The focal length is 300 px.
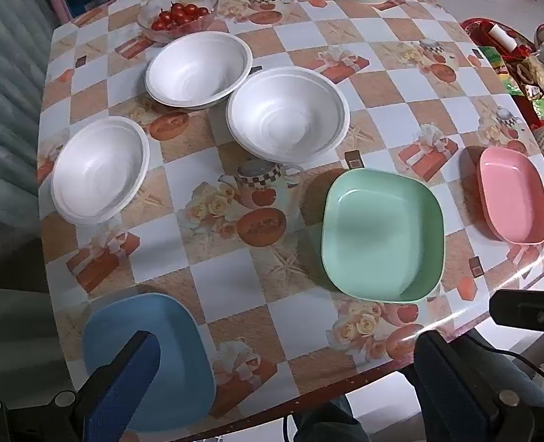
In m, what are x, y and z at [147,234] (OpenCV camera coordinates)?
(-0.139, 0.013, 0.322)

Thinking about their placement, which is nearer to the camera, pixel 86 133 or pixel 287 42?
pixel 86 133

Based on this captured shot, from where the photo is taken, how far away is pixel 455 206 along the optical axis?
13.34 inches

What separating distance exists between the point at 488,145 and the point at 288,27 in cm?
35.5

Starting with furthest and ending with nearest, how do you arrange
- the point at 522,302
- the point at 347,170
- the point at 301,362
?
the point at 347,170
the point at 301,362
the point at 522,302

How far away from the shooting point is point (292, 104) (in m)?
0.363

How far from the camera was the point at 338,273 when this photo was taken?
315 millimetres

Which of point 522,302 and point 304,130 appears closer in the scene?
point 522,302

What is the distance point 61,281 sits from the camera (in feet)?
0.997

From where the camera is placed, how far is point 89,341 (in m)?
0.272

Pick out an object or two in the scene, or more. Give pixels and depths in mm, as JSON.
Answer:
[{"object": "table", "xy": [333, 40], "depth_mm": 402}, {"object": "pink plate", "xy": [513, 194], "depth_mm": 343}, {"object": "blue plate", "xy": [179, 361], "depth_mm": 284}, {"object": "green plate", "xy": [382, 236], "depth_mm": 326}]

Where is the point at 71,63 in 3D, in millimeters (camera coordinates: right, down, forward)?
(-347, -279, 389)

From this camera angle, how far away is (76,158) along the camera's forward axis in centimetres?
31.3

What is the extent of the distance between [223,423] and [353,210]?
27.7cm

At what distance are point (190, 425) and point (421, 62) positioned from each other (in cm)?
59.7

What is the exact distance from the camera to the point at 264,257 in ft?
1.047

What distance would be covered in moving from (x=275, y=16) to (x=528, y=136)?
47.5 cm

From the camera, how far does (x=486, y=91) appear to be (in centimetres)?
39.6
